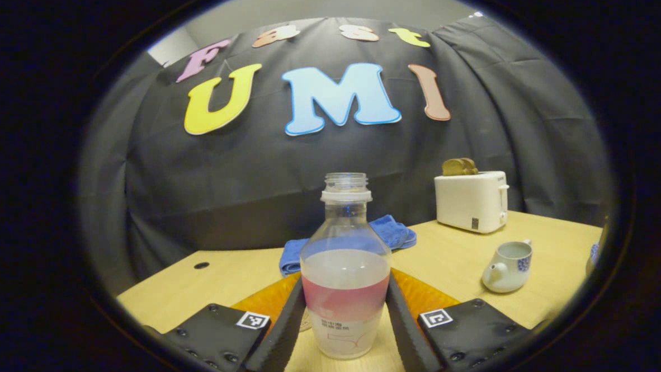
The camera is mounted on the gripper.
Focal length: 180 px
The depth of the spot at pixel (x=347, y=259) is 9.5 centimeters.
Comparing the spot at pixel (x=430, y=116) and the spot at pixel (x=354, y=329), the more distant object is the spot at pixel (x=430, y=116).
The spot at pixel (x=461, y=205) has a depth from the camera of 42.0 centimeters.
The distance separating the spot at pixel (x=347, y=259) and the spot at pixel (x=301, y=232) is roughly 50.2 centimeters.
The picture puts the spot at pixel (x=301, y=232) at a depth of 56.8 centimeters.
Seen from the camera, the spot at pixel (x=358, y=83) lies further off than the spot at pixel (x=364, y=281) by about 49.0 centimeters.
